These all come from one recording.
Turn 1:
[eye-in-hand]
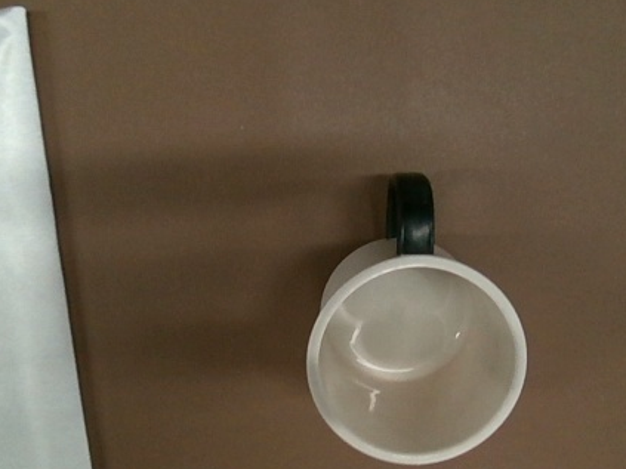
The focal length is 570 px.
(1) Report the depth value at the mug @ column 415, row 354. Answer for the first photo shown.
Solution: 32.5 cm
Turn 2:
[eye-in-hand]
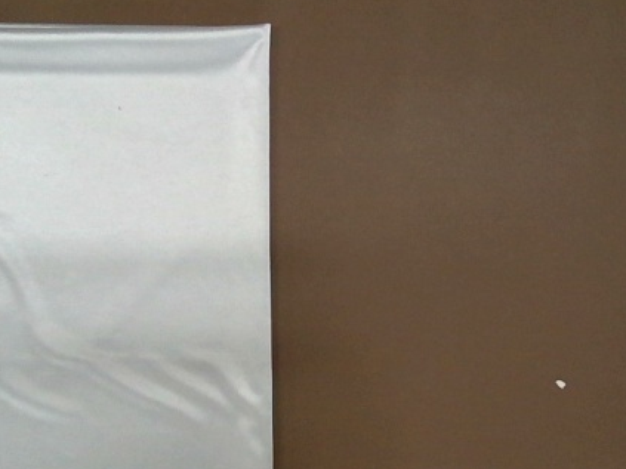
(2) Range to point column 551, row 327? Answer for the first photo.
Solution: 32.6 cm
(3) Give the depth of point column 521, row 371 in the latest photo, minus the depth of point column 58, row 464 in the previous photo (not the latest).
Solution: 23.2 cm
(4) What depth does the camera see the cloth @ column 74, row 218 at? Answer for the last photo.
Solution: 58.8 cm
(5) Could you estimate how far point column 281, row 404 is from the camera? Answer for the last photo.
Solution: 59.7 cm
